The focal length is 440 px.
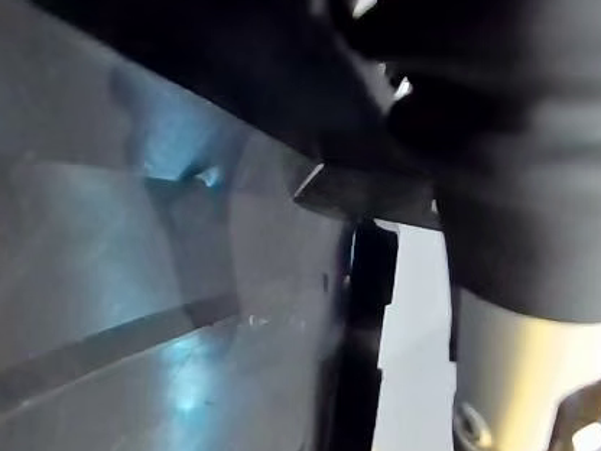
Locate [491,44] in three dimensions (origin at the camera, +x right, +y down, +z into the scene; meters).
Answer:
(0.030, -0.029, 0.071)

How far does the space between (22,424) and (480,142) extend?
12.7 cm

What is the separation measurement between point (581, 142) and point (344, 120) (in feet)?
0.198

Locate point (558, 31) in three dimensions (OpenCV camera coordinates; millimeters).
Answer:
(38, -28, 66)

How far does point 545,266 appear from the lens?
0.093 metres

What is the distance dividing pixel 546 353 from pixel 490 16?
0.079m

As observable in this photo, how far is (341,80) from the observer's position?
0.336 ft

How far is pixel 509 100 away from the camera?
77 mm

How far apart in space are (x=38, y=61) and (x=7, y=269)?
0.153 ft

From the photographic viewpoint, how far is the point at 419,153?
0.085 meters

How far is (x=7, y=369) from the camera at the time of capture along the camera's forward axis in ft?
0.324

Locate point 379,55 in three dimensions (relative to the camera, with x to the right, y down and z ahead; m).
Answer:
(0.014, -0.031, 0.081)

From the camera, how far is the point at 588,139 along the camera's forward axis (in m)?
0.075

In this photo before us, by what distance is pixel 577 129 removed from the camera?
75 mm

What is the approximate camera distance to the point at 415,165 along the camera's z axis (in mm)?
87

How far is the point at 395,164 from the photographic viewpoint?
0.475 ft

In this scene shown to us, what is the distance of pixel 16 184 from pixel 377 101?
8.5cm

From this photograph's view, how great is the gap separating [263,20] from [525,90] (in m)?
0.050
